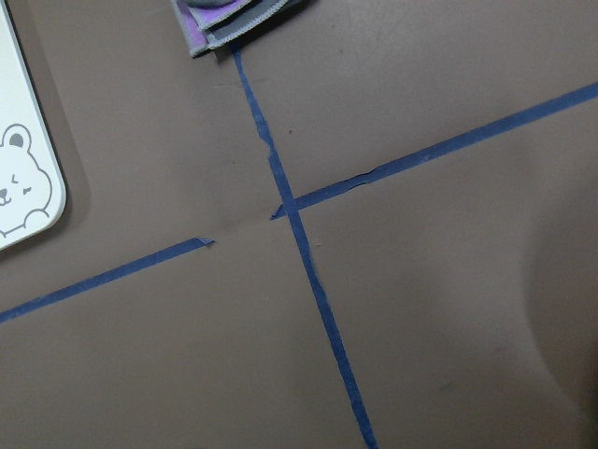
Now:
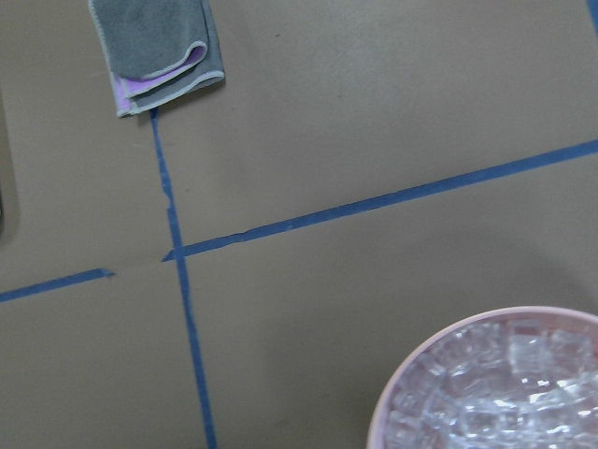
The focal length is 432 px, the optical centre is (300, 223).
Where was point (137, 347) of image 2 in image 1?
[255, 322]
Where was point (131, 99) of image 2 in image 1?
[207, 31]
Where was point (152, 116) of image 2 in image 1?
[233, 50]
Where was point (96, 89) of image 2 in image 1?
[159, 28]
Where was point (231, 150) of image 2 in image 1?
[339, 75]
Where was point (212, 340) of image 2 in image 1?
[346, 303]
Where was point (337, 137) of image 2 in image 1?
[474, 39]
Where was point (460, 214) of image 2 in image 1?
out of view
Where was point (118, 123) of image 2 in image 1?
[192, 65]
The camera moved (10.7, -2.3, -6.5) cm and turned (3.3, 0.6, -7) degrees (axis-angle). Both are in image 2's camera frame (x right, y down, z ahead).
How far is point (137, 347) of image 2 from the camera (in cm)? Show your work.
In image 1: (255, 322)
Lens distortion: small
Without the rotation = (255, 322) rotated by (-3.3, -0.6, 7) degrees = (236, 342)
Disparity in x = 236 - 137 = 99 px
Pixels from centre = 236 - 300 = -64 px
Depth = (focal length * move right - pixels from centre * move ahead) / disparity = (432 * 10.7 - (-64) * (-6.5)) / 99 = (4622.4 - 416) / 99 = 4206.4 / 99 = 42.5 cm
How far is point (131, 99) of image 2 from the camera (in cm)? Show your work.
In image 1: (207, 31)
Lens distortion: small
Without the rotation = (207, 31) rotated by (-3.3, -0.6, 7) degrees = (227, 50)
Disparity in x = 227 - 131 = 96 px
Pixels from centre = 227 - 300 = -73 px
Depth = (focal length * move right - pixels from centre * move ahead) / disparity = (432 * 10.7 - (-73) * (-6.5)) / 96 = (4622.4 - 474.5) / 96 = 4147.9 / 96 = 43.2 cm
